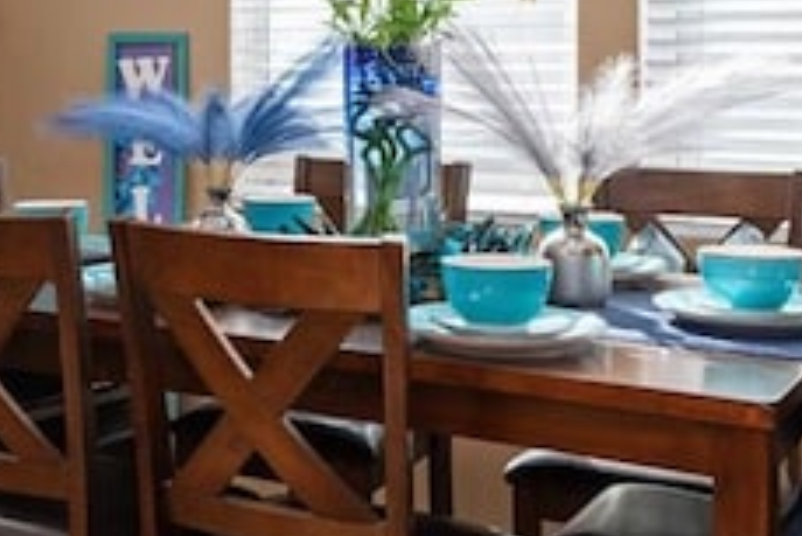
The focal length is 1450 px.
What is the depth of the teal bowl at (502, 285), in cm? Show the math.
Opposite edges: (443, 288), (549, 288)
Physical span ≈ 13.8 cm
Apparent span = 549 - 443 = 106 px
Distance from the camera = focal length * physical span / apparent span = 1450 * 13.8 / 106 = 188.8 cm
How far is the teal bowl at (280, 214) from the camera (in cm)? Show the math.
Opposite edges: (239, 214), (322, 214)
Physical span ≈ 13.4 cm
Apparent span = 322 - 239 = 83 px
Distance from the camera = focal length * physical span / apparent span = 1450 * 13.4 / 83 = 234.1 cm
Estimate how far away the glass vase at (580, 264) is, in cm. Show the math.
Opposite edges: (565, 208), (588, 309)
Physical span ≈ 15.4 cm
Apparent span = sqrt((588 - 565)^2 + (309 - 208)^2) = 104 px
Distance from the camera = focal length * physical span / apparent span = 1450 * 15.4 / 104 = 214.7 cm
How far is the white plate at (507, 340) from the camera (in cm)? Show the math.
Opposite edges: (409, 324), (605, 331)
Physical span ≈ 25.0 cm
Apparent span = sqrt((605 - 409)^2 + (331 - 324)^2) = 196 px
Distance from the camera = focal length * physical span / apparent span = 1450 * 25.0 / 196 = 184.9 cm
